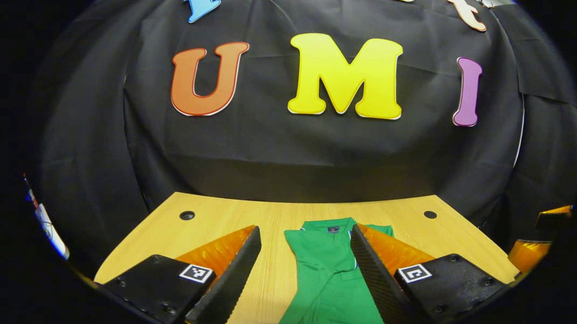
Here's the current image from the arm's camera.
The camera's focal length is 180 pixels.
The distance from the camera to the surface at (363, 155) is 49.4 centimetres.
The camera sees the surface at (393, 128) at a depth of 45.1 centimetres.
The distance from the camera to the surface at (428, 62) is 33.1 centimetres.
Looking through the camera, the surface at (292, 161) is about 52.1 centimetres away.
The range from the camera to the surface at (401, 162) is 48.7 centimetres.
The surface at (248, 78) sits 41.7 centimetres from the camera.
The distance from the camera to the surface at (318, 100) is 43.3 centimetres.
